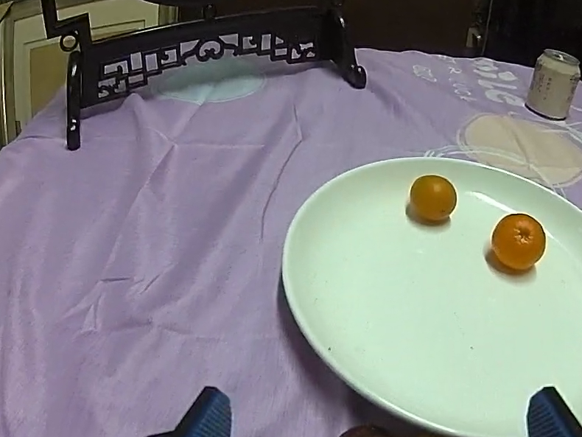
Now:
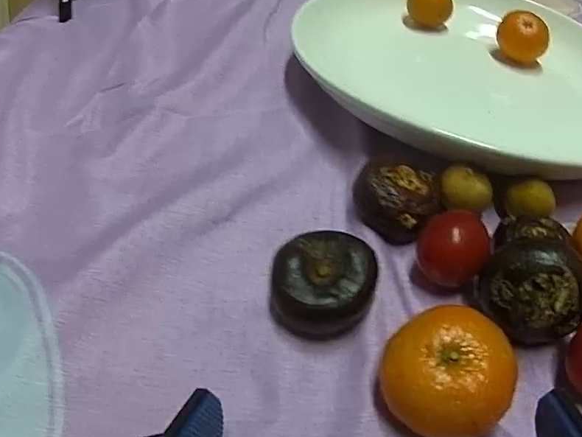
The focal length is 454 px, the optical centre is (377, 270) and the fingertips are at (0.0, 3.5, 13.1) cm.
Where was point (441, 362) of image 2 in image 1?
out of view
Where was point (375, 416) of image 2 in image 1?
out of view
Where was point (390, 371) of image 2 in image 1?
out of view
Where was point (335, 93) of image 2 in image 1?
[319, 354]
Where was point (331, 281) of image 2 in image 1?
out of view
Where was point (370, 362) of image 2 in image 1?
out of view
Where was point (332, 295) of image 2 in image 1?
out of view
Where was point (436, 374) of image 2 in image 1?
out of view
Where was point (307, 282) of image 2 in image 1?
out of view
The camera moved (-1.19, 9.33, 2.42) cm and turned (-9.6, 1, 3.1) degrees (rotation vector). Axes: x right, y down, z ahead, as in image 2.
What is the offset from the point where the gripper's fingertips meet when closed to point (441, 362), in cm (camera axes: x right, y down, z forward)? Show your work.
Same point in image 1: out of view, so can't triangulate
Depth by eye ≈ 13.2 cm
Right of the camera = (x − centre x) × depth ÷ focal length = (441 − 377) × 13.2 ÷ 454 = 1.9 cm
Down from the camera = (y − centre y) × depth ÷ focal length = (362 − 270) × 13.2 ÷ 454 = 2.7 cm
From the fingertips = (right, down, depth) − fingertips = (1.9, 2.7, 13.2) − (0.0, 3.5, 13.1) = (1.9, -0.8, 0.1) cm
Between the fingers? yes
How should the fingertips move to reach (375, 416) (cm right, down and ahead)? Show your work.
Same point in image 1: out of view, so can't triangulate
Depth by eye ≈ 14.8 cm
Right of the camera ≈ -0.1 cm
Down from the camera ≈ 5.0 cm
From the fingertips = (right, down, depth) − fingertips = (-0.1, 5.0, 14.8) − (0.0, 3.5, 13.1) = (-0.1, 1.5, 1.7) cm
Between the fingers? no
